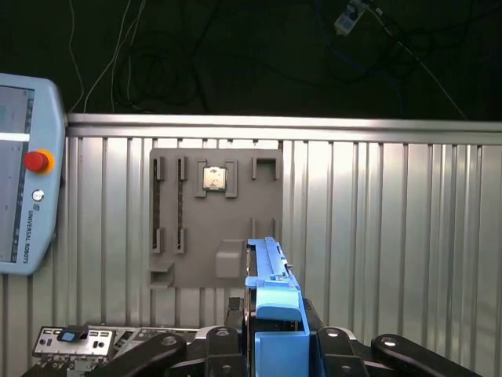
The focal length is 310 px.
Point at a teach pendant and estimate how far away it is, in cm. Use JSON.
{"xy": [23, 189], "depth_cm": 45.6}
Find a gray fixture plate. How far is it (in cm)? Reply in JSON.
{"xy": [189, 260], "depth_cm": 48.3}
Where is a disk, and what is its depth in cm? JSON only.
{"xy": [267, 263], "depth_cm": 17.8}
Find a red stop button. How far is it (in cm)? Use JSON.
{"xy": [35, 161], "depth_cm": 43.3}
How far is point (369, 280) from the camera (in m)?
0.491
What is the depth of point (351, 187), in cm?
49.0
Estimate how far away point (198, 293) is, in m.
0.489
